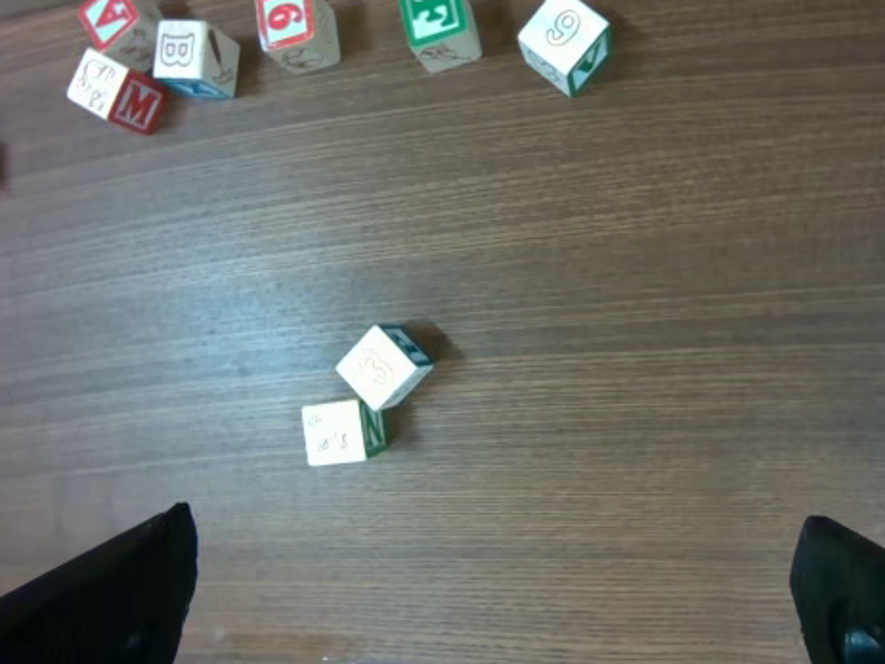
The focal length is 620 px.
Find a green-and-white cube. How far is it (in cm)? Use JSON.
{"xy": [345, 431], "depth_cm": 29.6}
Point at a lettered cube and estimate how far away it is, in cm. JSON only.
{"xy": [299, 31], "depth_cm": 30.6}
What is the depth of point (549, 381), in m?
0.308
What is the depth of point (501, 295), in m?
0.314
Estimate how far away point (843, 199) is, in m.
0.283
